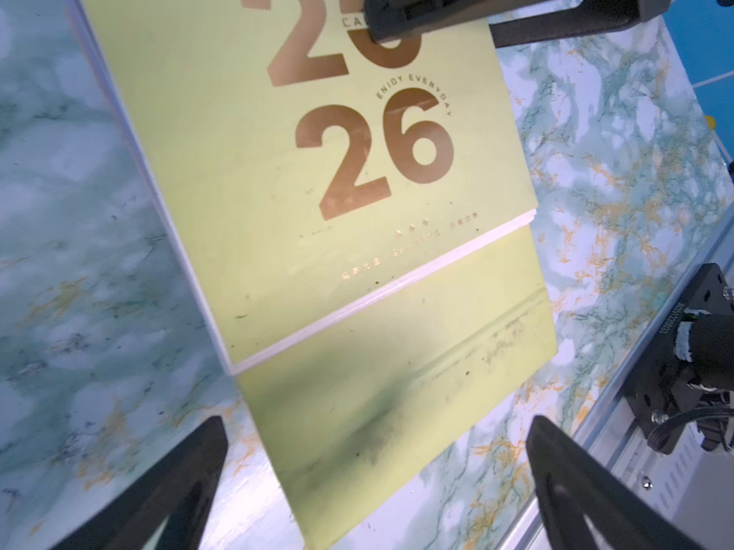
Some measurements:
Along the camera's viewing axis, the spot at pixel column 34, row 203 is 13.4 centimetres out.
The distance between the lens and the spot at pixel column 371, row 222 is 11.2 centimetres.
When the spot at pixel column 619, row 360 and the spot at pixel column 372, row 522 are compared by distance to the camera, the closer is the spot at pixel column 372, row 522.
